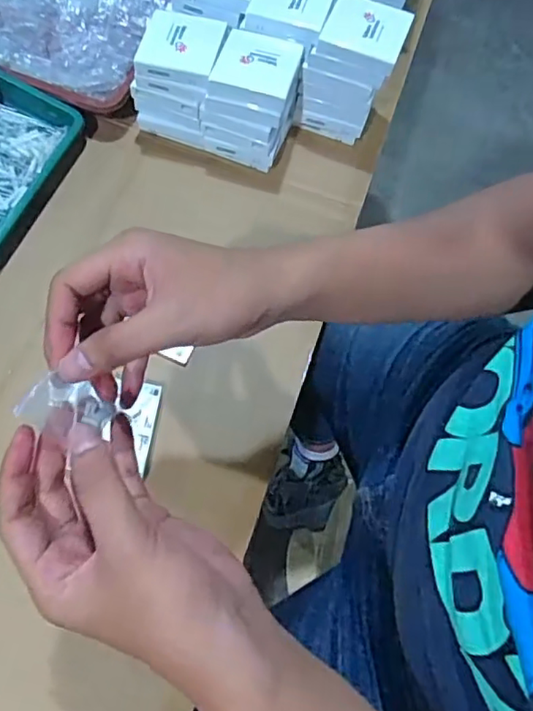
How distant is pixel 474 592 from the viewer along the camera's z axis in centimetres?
33.2

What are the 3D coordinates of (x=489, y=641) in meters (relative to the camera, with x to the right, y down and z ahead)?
(0.105, 0.131, 0.321)

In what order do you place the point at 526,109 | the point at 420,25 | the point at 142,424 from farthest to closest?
1. the point at 526,109
2. the point at 420,25
3. the point at 142,424

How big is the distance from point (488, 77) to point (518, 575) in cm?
186.4

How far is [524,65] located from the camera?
1800 millimetres

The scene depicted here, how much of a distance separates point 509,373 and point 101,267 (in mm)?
244

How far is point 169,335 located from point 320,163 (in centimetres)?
46.3

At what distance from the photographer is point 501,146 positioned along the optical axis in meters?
1.736

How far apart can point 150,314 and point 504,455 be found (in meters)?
0.201

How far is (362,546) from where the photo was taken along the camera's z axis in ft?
1.735

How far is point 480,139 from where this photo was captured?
68.30 inches

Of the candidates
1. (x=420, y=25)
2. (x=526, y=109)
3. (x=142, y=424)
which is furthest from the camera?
(x=526, y=109)

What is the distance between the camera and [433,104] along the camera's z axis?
5.588 ft

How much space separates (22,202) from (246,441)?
0.353m

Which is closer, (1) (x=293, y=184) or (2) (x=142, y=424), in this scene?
(2) (x=142, y=424)

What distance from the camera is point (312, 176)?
2.222 feet

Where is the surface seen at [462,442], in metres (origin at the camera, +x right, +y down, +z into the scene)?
(0.116, 0.047, 0.371)

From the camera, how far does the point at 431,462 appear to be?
386mm

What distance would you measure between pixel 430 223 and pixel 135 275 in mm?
210

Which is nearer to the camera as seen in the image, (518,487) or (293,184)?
(518,487)

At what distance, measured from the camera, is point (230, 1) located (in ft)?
1.860

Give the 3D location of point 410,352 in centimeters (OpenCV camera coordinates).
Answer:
(13.6, -0.9, 56.9)

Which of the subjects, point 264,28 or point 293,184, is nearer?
point 264,28
